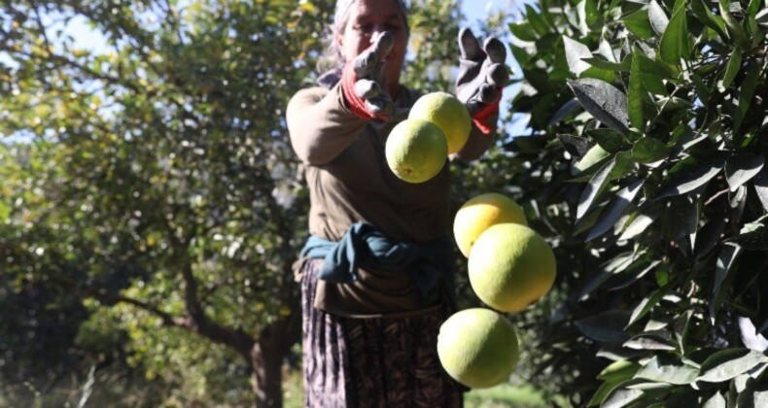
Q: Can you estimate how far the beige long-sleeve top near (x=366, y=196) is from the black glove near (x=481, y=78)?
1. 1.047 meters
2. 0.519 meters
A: 2
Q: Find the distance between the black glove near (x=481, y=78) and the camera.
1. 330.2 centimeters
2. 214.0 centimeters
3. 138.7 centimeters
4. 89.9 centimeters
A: 2
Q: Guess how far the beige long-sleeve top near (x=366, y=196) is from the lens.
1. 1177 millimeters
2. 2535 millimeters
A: 2
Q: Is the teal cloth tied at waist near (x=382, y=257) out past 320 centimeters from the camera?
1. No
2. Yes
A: 1
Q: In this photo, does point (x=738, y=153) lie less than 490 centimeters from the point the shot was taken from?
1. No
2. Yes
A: 2
